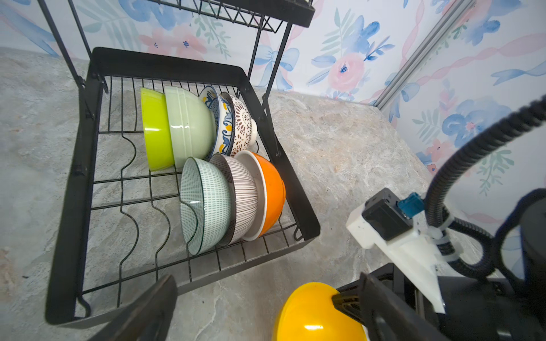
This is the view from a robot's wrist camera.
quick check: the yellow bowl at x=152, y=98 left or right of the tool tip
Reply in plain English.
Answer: To reach the yellow bowl at x=152, y=98, the hand has to go left.
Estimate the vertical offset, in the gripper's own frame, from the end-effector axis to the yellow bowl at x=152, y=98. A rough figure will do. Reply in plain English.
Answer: The up/down offset of the yellow bowl at x=152, y=98 from the tool axis, in gripper coordinates, is 6 centimetres up.
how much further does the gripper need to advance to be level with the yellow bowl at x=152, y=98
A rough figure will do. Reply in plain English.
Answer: Along the tool axis, the yellow bowl at x=152, y=98 sits beyond the tool tip by 19 centimetres.
